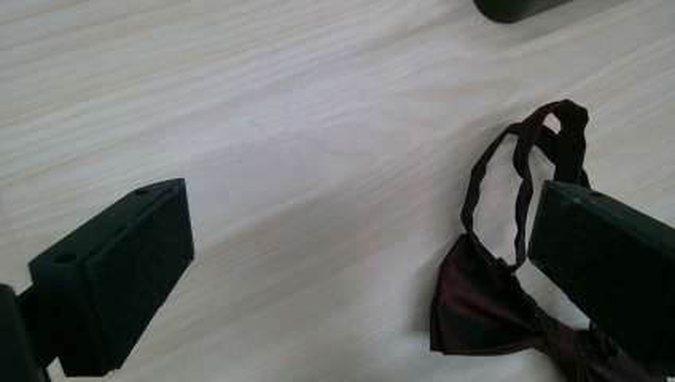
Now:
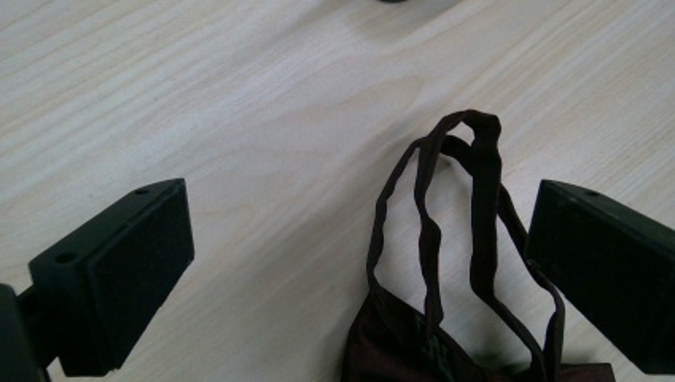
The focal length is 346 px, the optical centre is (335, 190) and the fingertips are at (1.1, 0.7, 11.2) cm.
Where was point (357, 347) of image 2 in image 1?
[449, 275]
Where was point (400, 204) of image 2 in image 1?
[492, 174]
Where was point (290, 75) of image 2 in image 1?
[416, 62]
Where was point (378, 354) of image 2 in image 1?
[468, 283]
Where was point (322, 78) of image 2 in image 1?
[440, 68]
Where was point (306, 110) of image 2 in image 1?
[425, 90]
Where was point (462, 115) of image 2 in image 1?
[556, 105]
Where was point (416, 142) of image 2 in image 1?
[511, 126]
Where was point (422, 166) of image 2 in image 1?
[521, 143]
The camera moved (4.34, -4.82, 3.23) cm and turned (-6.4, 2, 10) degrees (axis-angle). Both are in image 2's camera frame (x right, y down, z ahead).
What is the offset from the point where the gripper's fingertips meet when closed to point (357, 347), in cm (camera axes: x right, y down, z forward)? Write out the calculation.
Same point in image 1: (449, 275)
Lens distortion: small
Corrected for the turn = (449, 275) rotated by (6.4, -2, -10) degrees = (443, 215)
Disparity in y = 215 - 347 = -132 px
Pixels from centre = 215 - 190 = 25 px
Depth = (focal length * move down - pixels from centre * move ahead) / disparity = (346 * (-4.82) - 25 * 3.23) / (-132) = (-1667.72 - 80.75) / (-132) = -1748.47 / (-132) = 13.2 cm
Right of the camera = (x - centre x) * depth / focal length = (357 - 335) * 13.2 / 346 = 0.8 cm
Down from the camera = (y - centre y) * depth / focal length = (347 - 190) * 13.2 / 346 = 6.0 cm
From the fingertips = (right, down, depth) - fingertips = (0.8, 6.0, 13.2) - (1.1, 0.7, 11.2) = (-0.3, 5.3, 2.0) cm
Between the fingers? no
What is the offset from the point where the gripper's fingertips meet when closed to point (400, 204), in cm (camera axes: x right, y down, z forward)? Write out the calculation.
Same point in image 1: (492, 174)
Lens distortion: small
Corrected for the turn = (492, 174) rotated by (6.4, -2, -10) degrees = (472, 109)
Disparity in y = 109 - 204 = -95 px
Pixels from centre = 109 - 190 = -81 px
Depth = (focal length * move down - pixels from centre * move ahead) / disparity = (346 * (-4.82) - (-81) * 3.23) / (-95) = (-1667.72 - (-261.63)) / (-95) = -1406.09 / (-95) = 14.8 cm
Right of the camera = (x - centre x) * depth / focal length = (400 - 335) * 14.8 / 346 = 2.8 cm
Down from the camera = (y - centre y) * depth / focal length = (204 - 190) * 14.8 / 346 = 0.6 cm
From the fingertips = (right, down, depth) - fingertips = (2.8, 0.6, 14.8) - (1.1, 0.7, 11.2) = (1.7, -0.1, 3.6) cm
Between the fingers? no
